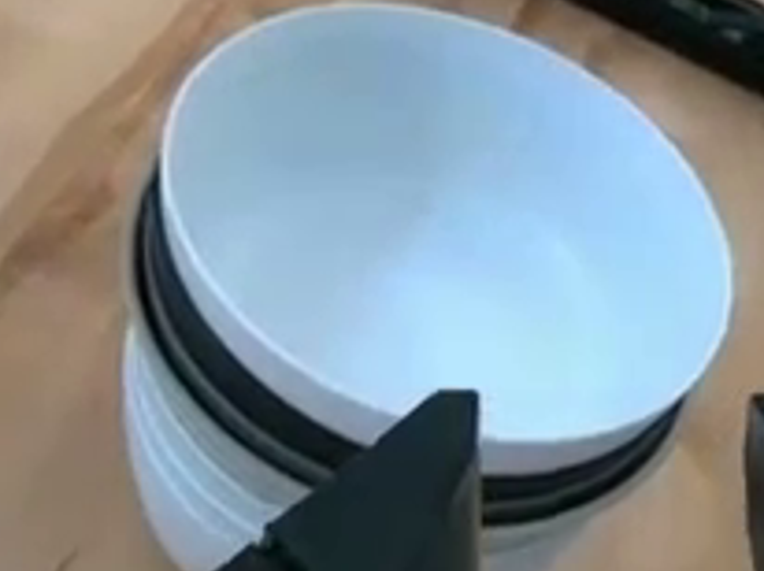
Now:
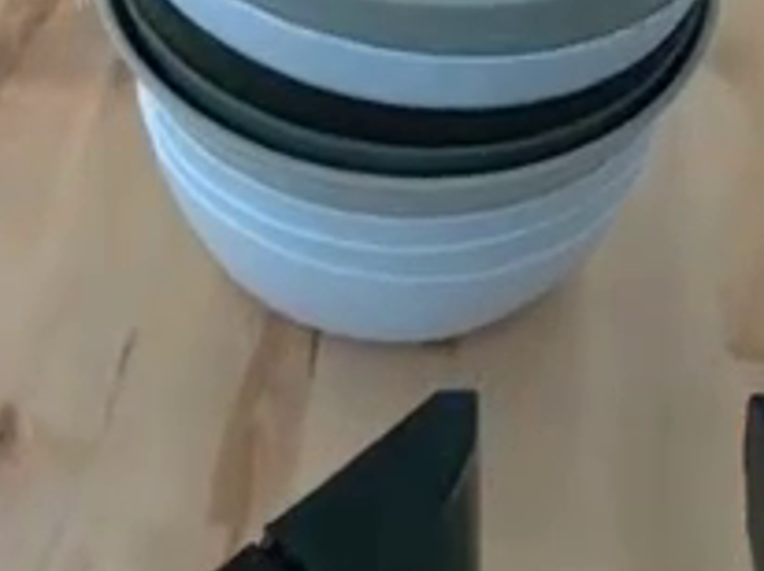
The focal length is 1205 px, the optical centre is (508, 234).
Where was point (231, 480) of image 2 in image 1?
out of view
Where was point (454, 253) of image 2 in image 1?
out of view
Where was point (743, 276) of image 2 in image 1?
out of view
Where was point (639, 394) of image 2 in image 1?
out of view
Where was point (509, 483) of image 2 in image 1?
out of view
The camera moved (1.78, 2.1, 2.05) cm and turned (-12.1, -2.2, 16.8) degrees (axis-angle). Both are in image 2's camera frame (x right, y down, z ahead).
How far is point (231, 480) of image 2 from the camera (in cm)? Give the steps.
In image 1: out of view, so can't triangulate
Estimated depth ≈ 34.1 cm
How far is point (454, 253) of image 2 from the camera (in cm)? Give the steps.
In image 1: out of view, so can't triangulate
Estimated depth ≈ 31.4 cm
